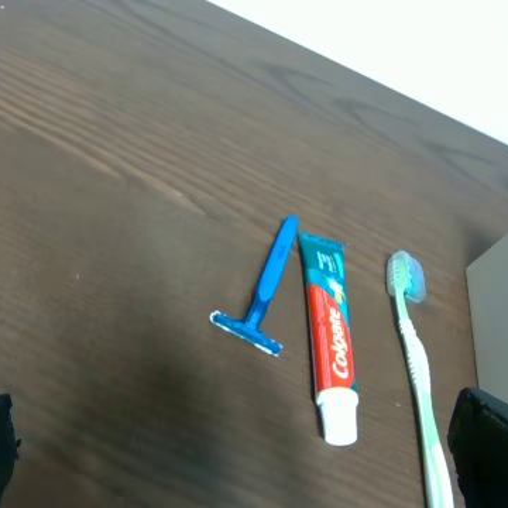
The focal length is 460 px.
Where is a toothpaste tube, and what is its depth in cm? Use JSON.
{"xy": [322, 251], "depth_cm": 31.6}
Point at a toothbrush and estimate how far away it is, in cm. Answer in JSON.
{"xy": [407, 287], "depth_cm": 32.4}
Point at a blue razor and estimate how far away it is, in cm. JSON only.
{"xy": [243, 329], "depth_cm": 26.1}
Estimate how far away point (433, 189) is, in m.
0.445
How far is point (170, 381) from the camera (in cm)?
23.3
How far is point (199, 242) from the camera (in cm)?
29.9
